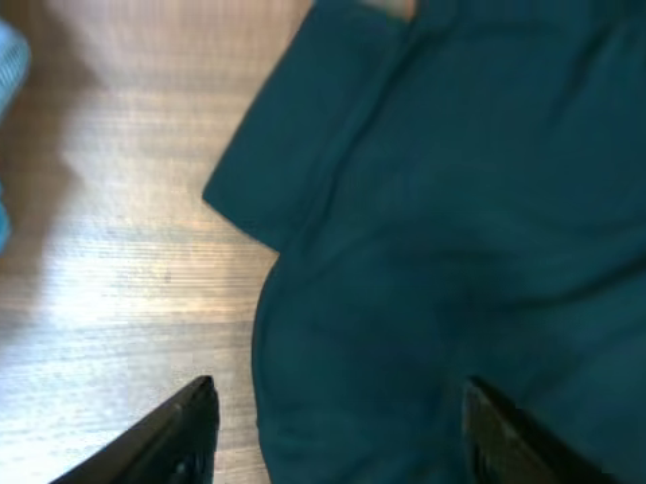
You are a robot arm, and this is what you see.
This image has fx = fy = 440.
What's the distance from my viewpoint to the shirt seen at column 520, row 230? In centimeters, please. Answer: Around 31.4 cm.
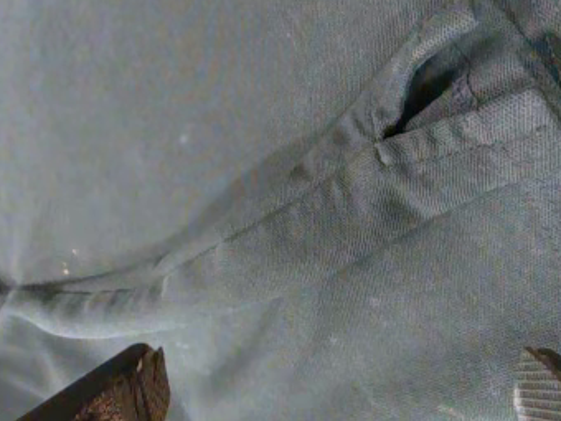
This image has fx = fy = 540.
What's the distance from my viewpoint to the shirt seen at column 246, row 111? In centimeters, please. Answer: Around 20.1 cm.
